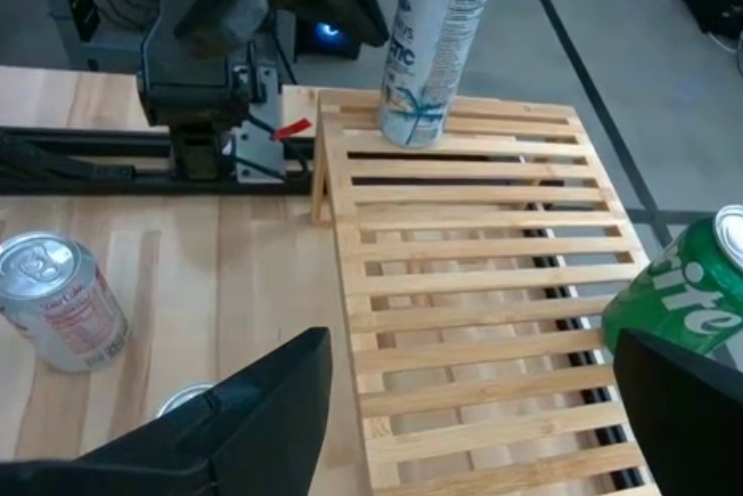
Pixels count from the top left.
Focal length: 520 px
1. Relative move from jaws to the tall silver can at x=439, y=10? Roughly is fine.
Left: 11 millimeters, then up: 93 millimeters, then forward: 271 millimeters.
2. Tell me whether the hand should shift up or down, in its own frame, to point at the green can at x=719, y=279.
Down.
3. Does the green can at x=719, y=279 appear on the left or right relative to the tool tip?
Right.
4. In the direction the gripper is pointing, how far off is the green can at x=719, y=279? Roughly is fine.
161 millimeters.
